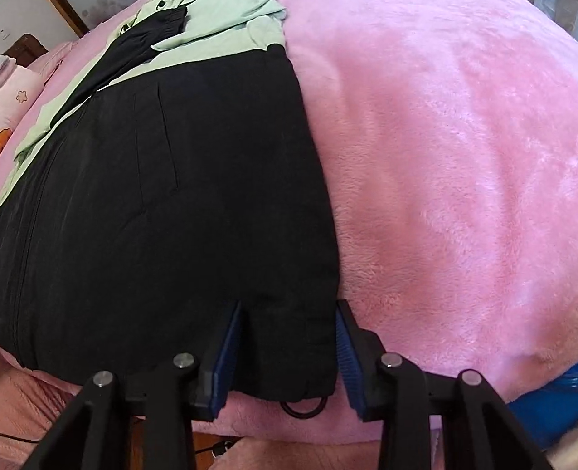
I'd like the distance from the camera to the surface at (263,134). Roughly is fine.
15 cm
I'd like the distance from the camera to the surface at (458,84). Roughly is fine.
13 cm
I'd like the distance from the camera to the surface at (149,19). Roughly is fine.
33 cm
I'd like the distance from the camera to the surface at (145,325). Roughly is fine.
13 cm
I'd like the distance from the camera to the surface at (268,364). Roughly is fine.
11 cm
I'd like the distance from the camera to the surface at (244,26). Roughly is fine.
22 cm
